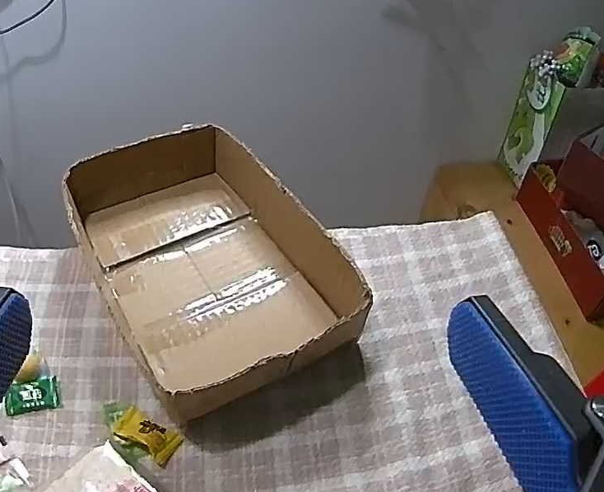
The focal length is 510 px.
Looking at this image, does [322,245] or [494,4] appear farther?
[494,4]

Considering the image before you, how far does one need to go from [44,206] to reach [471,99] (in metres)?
0.831

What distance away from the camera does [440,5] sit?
0.723 metres

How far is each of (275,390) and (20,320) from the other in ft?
0.962

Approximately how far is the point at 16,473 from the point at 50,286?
17.6cm

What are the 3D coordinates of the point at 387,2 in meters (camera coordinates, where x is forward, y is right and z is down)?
(0.707, 0.140, -0.364)

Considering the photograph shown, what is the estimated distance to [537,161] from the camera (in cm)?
86.5

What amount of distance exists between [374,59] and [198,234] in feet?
1.553

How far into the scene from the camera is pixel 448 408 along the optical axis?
0.374 m

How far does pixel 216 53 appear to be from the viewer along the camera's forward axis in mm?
722

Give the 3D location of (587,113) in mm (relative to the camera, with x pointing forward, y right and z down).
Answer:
(796, 528, -212)

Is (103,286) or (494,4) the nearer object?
(103,286)

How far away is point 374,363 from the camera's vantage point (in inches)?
15.70

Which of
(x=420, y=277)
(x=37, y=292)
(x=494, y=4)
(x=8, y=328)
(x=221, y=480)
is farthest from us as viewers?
(x=494, y=4)

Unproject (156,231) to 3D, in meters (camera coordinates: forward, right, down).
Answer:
(0.463, -0.135, -0.012)

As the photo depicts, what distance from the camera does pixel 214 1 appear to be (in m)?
0.659

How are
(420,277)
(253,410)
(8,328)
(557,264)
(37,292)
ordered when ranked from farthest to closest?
(557,264)
(420,277)
(37,292)
(253,410)
(8,328)

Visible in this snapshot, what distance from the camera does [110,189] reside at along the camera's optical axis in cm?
47.1

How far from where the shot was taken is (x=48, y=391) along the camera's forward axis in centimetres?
34.2

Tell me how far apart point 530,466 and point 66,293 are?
1.347 feet

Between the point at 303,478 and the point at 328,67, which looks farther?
the point at 328,67

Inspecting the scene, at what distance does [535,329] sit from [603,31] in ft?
2.340

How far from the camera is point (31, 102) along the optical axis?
28.39 inches
